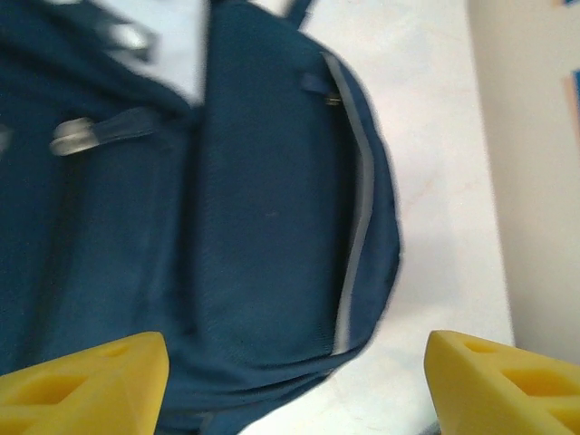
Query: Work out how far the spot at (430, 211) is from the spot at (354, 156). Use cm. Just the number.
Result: 29.7
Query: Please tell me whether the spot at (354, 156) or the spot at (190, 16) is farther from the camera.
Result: spot at (190, 16)
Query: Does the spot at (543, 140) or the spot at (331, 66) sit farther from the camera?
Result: spot at (543, 140)
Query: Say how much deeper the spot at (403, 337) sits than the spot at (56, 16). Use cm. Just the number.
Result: 28.2
